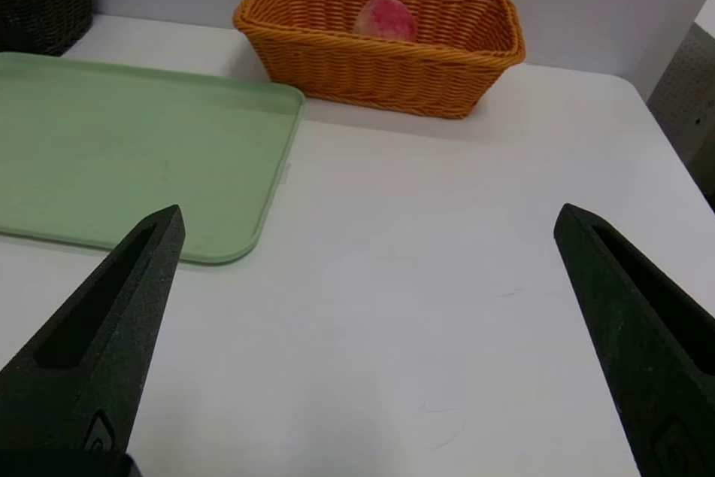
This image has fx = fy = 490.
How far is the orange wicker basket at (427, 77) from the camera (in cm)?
46.4
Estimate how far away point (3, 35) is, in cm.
54.4
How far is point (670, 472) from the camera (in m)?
0.075
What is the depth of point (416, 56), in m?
0.456
